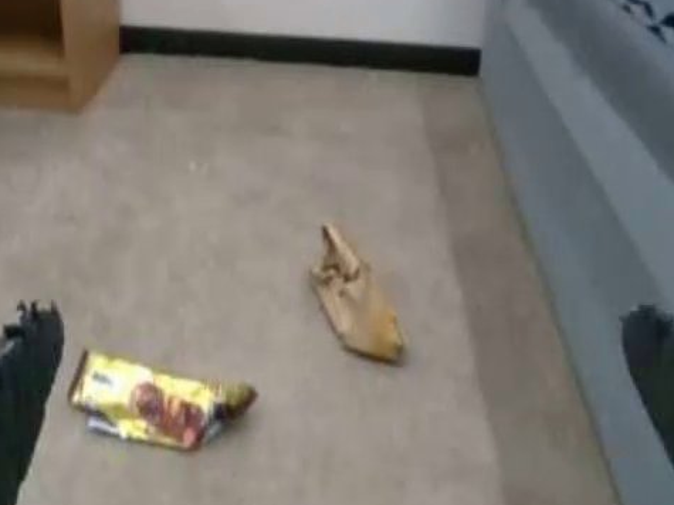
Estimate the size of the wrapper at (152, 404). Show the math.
Actual size ≈ 17.8 cm
Edges: (71, 386), (229, 421)
Size in the image = √((229 − 71)² + (421 − 386)²) = 162 px
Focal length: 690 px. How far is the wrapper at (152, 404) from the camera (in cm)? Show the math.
Distance = focal length × actual size / size in the image = 690 × 17.8 / 162 = 75.8 cm
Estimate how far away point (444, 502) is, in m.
0.68
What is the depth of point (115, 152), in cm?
121.7
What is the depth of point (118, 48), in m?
1.55
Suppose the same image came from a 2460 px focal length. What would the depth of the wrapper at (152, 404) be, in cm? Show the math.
Distance = focal length × actual size / size in the image = 2460 × 17.8 / 162 = 270.3 cm
